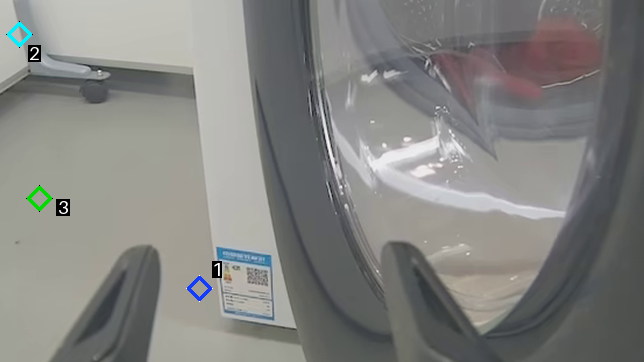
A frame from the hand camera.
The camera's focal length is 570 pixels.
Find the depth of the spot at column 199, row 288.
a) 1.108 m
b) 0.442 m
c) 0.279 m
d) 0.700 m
d) 0.700 m
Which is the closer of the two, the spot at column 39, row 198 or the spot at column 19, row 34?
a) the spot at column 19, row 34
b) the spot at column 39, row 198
b) the spot at column 39, row 198
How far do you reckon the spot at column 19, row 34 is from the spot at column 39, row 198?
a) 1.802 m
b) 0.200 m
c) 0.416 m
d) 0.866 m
c) 0.416 m
